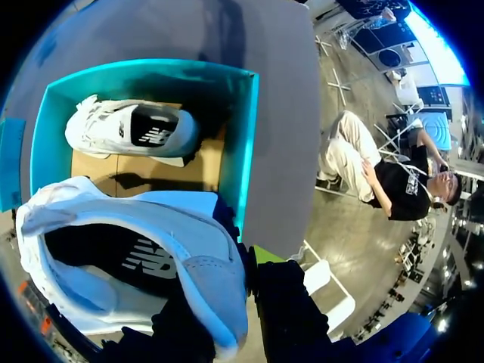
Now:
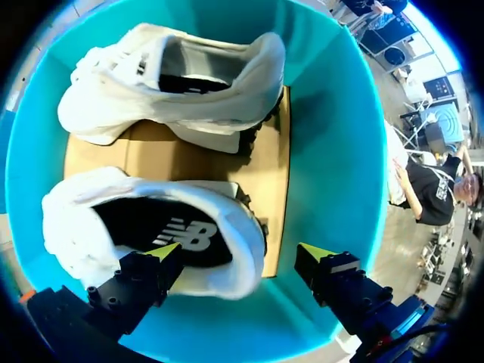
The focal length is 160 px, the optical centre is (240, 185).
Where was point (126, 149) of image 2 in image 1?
[117, 161]
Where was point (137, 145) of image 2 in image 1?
[124, 159]
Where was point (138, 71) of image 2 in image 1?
[118, 133]
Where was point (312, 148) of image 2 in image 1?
[227, 167]
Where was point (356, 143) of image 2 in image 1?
[236, 173]
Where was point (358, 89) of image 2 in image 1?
[243, 138]
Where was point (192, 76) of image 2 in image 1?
[154, 117]
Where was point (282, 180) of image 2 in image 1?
[215, 184]
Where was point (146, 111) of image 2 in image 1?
[127, 152]
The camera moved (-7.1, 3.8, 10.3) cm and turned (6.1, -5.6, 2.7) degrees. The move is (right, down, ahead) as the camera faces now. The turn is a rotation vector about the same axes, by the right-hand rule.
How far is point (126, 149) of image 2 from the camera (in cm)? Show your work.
Same point in image 1: (117, 161)
Lens distortion: too large to triangulate
Depth by eye ≈ 16.2 cm
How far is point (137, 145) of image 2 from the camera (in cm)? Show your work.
Same point in image 1: (124, 159)
Lens distortion: too large to triangulate
Depth by eye ≈ 16.5 cm
